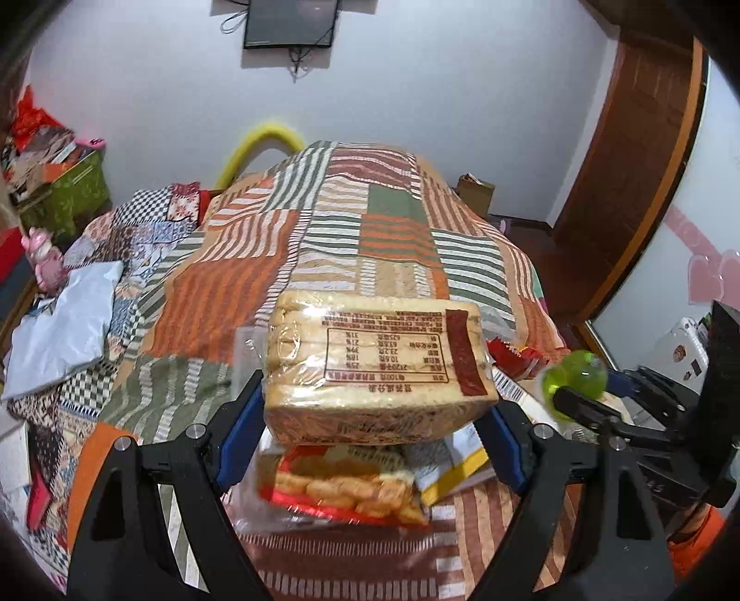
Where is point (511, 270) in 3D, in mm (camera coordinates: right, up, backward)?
(235, 47, -435)

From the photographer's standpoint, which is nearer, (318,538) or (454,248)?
(318,538)

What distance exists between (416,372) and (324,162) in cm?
55.0

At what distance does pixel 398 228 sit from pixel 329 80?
111.6 centimetres

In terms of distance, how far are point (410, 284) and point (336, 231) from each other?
0.140 m

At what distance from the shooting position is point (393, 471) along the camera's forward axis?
4.75 inches

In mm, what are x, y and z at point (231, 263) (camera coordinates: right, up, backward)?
(-193, 49, -358)

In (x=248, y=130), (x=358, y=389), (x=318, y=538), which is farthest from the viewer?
(x=248, y=130)

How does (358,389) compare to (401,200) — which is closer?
(358,389)

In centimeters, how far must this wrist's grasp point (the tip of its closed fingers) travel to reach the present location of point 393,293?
19.4

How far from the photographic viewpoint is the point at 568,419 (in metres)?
0.145

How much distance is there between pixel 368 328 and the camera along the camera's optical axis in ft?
0.271

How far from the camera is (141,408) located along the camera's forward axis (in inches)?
8.56

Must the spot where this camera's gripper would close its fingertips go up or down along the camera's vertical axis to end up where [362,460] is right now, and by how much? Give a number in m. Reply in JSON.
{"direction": "down", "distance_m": 0.046}

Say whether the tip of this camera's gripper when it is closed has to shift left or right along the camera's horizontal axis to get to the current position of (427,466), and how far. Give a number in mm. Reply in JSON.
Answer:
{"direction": "right", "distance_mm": 29}

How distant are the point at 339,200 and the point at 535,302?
38.3 cm

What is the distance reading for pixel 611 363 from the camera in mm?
967

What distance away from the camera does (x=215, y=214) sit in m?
0.470

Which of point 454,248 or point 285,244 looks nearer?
point 285,244

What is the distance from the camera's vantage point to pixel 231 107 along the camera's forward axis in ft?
3.265

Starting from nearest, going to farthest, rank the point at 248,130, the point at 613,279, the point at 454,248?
the point at 454,248 → the point at 613,279 → the point at 248,130

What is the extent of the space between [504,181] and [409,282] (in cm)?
175.8

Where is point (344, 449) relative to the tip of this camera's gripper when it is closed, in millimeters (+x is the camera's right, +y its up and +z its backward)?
(-14, -43, -1)

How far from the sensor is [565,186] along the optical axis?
1.722 m

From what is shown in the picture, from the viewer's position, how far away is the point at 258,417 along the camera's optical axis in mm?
88

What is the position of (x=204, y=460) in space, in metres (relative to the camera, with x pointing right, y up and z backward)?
(-0.047, -0.045, -0.060)

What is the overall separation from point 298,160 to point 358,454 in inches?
22.15
